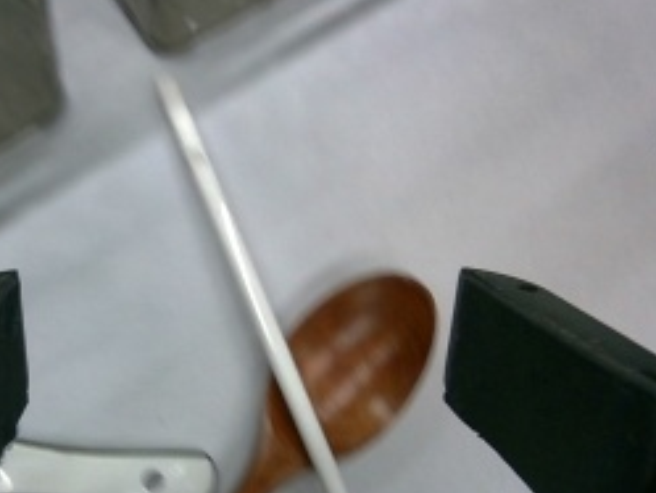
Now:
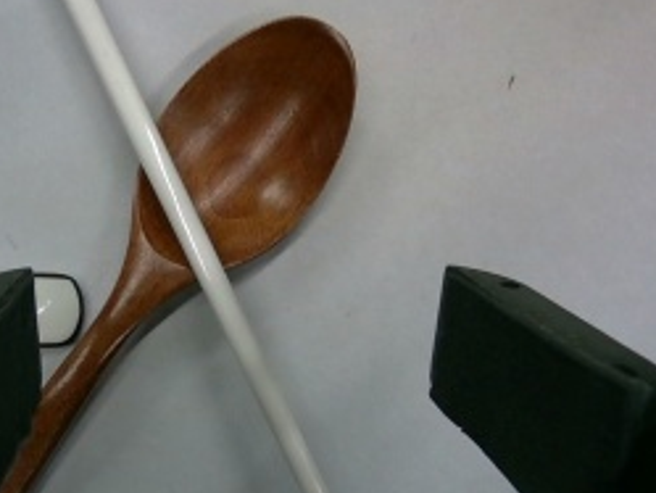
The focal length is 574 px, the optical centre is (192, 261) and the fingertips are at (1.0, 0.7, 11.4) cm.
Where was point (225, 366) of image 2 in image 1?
out of view
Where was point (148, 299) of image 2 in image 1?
[268, 478]
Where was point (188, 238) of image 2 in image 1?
[303, 421]
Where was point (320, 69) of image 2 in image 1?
[411, 314]
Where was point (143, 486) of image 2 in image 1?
out of view
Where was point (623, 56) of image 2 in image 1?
[630, 303]
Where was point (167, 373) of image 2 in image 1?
out of view
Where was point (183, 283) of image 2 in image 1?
[297, 466]
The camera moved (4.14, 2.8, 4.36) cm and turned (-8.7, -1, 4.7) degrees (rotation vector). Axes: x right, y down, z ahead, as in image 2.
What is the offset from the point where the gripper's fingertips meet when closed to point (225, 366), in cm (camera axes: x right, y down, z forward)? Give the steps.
Same point in image 1: out of view, so can't triangulate
Depth by eye ≈ 14.3 cm
Right of the camera = (x - centre x) × depth / focal length = (225 - 192) × 14.3 / 574 = 0.8 cm
Down from the camera = (y - centre y) × depth / focal length = (366 - 261) × 14.3 / 574 = 2.6 cm
From the fingertips = (right, down, depth) - fingertips = (0.8, 2.6, 14.3) - (1.0, 0.7, 11.4) = (-0.2, 1.9, 2.9) cm
Would closing now pinch that exact spot? no
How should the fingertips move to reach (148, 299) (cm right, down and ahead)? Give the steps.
Same point in image 1: (268, 478)
Lens distortion: small
Corrected for the turn = (268, 478) rotated by (8.7, 1, -4.7) degrees = (288, 377)
Parallax in x = 288 - 148 = 140 px
Pixels from centre = 288 - 192 = 96 px
Depth = (focal length × move right - pixels from centre × move ahead) / parallax = (574 × 4.14 - 96 × 4.36) / 140 = (2376.36 - 418.56) / 140 = 1957.8 / 140 = 14.0 cm
Right of the camera = (x - centre x) × depth / focal length = (148 - 192) × 14.0 / 574 = -1.1 cm
Down from the camera = (y - centre y) × depth / focal length = (299 - 261) × 14.0 / 574 = 0.9 cm
From the fingertips = (right, down, depth) - fingertips = (-1.1, 0.9, 14.0) - (1.0, 0.7, 11.4) = (-2.1, 0.2, 2.6) cm
Would closing now pinch that exact spot? no
